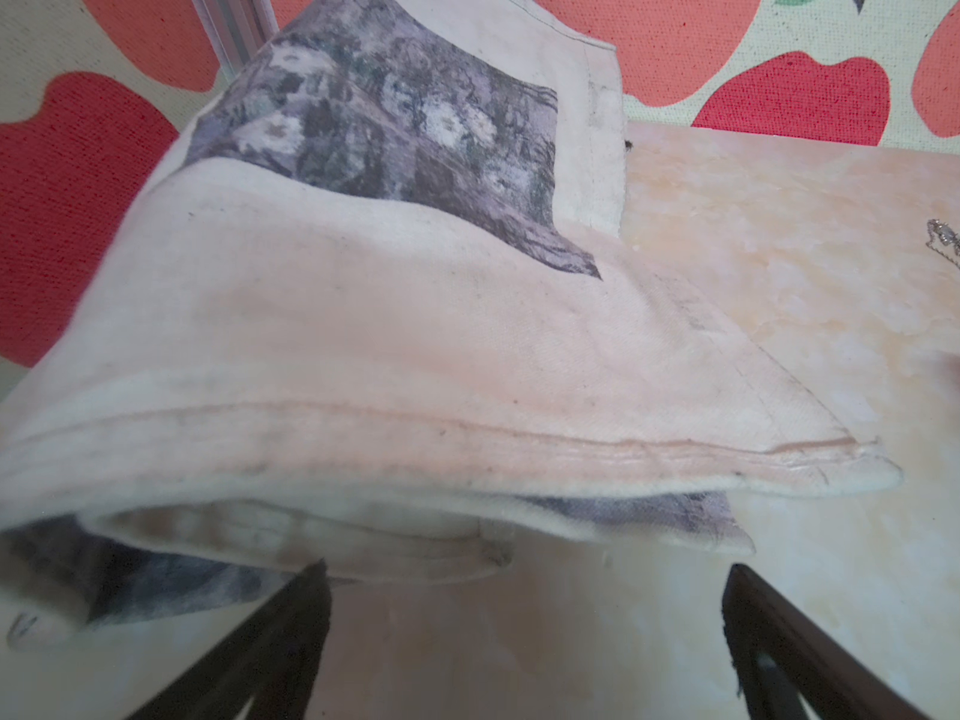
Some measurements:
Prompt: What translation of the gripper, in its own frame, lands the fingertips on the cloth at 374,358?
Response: 1.3 in to the left / 1.9 in up / 0.6 in forward

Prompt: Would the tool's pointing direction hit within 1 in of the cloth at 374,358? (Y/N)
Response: N

